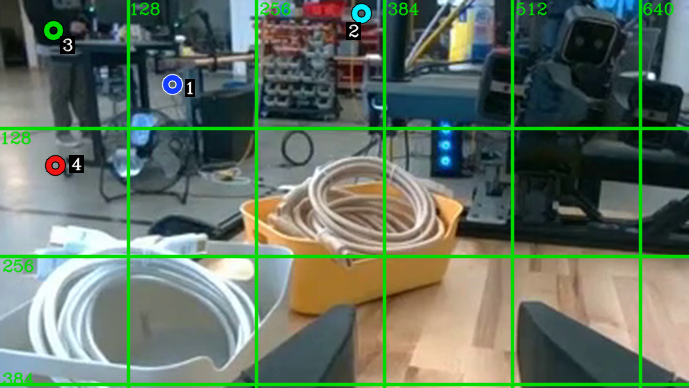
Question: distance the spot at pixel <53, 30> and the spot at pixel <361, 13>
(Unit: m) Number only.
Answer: 1.99

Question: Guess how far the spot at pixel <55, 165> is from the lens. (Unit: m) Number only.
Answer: 3.84

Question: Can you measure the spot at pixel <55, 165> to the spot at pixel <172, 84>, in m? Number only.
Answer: 0.88

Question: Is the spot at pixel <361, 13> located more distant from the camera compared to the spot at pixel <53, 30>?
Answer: yes

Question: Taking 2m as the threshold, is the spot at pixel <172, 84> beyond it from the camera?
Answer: yes

